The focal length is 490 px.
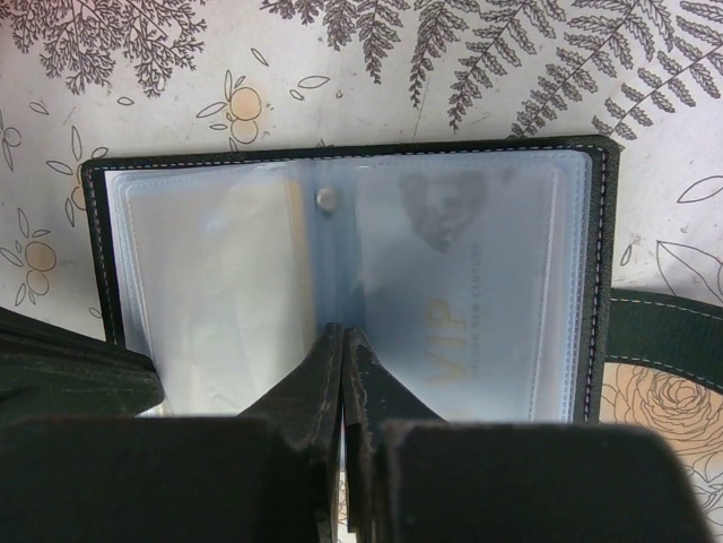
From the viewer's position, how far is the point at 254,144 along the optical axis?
0.485 ft

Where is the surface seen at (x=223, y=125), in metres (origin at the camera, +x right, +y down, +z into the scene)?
(-0.043, -0.045, 0.148)

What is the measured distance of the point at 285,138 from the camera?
0.146 metres

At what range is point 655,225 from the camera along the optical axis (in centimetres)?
13.3

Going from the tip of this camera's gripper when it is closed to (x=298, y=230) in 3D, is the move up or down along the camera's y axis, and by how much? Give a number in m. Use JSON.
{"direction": "up", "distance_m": 0.033}

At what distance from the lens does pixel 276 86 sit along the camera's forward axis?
0.144m

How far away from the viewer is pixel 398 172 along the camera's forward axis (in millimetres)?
141

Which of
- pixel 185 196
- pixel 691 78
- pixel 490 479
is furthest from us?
pixel 185 196

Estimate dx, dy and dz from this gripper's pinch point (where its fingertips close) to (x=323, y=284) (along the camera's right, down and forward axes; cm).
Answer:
(-0.6, -1.6, 0.2)

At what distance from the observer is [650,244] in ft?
0.441

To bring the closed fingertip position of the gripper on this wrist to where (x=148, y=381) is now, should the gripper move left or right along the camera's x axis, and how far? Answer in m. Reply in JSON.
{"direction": "left", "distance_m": 0.060}

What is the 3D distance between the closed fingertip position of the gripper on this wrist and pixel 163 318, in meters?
0.062

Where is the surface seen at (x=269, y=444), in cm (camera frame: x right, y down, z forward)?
(-0.7, 1.3, 3.6)

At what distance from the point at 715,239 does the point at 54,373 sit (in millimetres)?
180

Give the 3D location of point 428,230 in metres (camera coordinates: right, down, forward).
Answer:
(0.019, -0.012, 0.142)

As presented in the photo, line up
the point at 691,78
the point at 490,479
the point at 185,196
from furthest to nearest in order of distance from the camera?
the point at 185,196 → the point at 691,78 → the point at 490,479

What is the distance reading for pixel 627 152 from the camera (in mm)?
131

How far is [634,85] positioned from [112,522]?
0.476 ft

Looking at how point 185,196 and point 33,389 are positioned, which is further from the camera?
point 185,196

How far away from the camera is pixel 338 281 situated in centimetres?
15.0

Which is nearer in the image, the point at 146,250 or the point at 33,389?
the point at 33,389

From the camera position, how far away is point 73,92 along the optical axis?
0.155 meters

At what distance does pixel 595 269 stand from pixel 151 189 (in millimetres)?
136

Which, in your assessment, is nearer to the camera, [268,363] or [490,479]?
[490,479]

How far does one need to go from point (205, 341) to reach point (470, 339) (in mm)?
85

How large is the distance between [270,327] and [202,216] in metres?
0.041
